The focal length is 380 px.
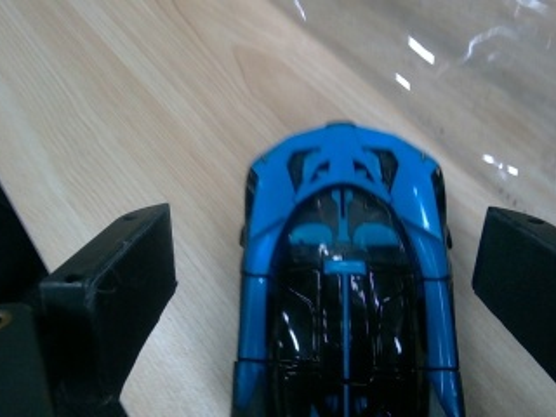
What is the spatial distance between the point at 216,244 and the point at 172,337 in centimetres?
3.8

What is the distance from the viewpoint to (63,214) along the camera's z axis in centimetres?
16.4

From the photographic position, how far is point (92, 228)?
0.521 ft

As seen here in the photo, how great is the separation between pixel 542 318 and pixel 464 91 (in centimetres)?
11.8

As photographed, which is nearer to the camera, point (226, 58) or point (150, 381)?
point (150, 381)

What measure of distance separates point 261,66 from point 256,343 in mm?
129

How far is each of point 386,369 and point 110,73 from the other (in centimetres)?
18.5

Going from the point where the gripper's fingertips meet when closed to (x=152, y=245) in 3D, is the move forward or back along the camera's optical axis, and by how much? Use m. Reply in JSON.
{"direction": "back", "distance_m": 0.026}

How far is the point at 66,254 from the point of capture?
0.155 meters

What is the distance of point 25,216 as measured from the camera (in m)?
0.165

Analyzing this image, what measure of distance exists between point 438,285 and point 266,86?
117mm

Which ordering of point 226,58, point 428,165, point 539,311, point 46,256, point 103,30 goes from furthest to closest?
point 103,30
point 226,58
point 46,256
point 428,165
point 539,311

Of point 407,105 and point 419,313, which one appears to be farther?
point 407,105

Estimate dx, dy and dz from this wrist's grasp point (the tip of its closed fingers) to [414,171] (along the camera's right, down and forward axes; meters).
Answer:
(0.034, -0.021, 0.012)

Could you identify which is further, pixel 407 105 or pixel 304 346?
pixel 407 105

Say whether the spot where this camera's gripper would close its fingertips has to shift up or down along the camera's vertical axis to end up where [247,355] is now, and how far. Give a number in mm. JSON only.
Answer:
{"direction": "down", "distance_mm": 34}

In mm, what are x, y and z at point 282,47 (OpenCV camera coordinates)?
(2, -79, 185)

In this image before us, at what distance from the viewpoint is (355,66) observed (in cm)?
17.4

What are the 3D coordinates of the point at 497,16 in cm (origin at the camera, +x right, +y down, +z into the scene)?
(10.4, -9.1, 17.6)

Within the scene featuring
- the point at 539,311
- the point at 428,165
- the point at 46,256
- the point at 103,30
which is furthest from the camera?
the point at 103,30

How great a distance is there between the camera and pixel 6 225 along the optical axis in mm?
228

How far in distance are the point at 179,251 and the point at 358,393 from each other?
86 millimetres

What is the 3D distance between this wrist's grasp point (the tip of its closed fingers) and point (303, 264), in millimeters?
9

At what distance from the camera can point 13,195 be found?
171mm

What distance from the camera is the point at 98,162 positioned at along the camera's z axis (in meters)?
0.172

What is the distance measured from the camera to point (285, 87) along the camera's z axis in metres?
0.175

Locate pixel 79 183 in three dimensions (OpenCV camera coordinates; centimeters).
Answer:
(-8.8, -1.1, 16.9)
